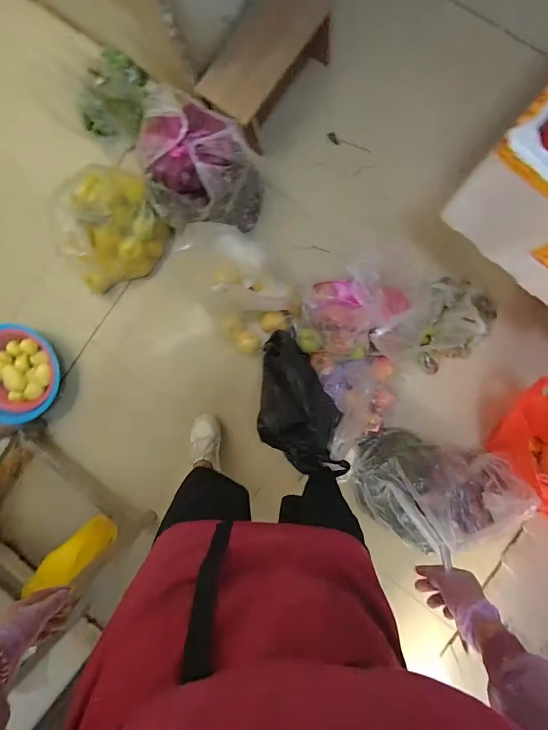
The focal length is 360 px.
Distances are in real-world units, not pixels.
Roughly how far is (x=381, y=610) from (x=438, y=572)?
150 millimetres

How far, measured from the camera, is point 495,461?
1057mm

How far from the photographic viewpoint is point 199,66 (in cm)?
106.8

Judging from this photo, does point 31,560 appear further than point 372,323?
Yes

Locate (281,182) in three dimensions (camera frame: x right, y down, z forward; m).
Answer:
(0.027, -0.628, 1.224)

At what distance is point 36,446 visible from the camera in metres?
1.213

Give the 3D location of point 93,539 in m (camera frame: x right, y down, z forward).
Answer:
(-0.561, 0.543, 1.111)

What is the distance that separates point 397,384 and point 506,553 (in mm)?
660

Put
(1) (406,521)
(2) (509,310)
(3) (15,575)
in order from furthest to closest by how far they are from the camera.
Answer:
1. (3) (15,575)
2. (2) (509,310)
3. (1) (406,521)

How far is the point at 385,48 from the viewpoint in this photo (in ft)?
3.941

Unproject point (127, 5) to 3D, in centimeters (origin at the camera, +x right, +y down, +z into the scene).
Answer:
(-42.0, -102.8, 102.2)

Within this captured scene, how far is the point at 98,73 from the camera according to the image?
1.206 metres

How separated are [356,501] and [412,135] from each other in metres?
1.182

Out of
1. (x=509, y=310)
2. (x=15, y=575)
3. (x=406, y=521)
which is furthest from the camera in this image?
(x=15, y=575)

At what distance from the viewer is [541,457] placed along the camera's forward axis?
1098mm

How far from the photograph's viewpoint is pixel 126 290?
4.167 feet

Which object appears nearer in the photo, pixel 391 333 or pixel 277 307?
pixel 391 333

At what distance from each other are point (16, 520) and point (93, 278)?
37.40 inches

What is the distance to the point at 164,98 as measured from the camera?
1034 mm

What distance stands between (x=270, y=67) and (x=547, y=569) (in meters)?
1.715

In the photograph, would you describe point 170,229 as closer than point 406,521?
No

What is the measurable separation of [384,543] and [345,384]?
455 millimetres

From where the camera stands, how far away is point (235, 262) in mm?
1129
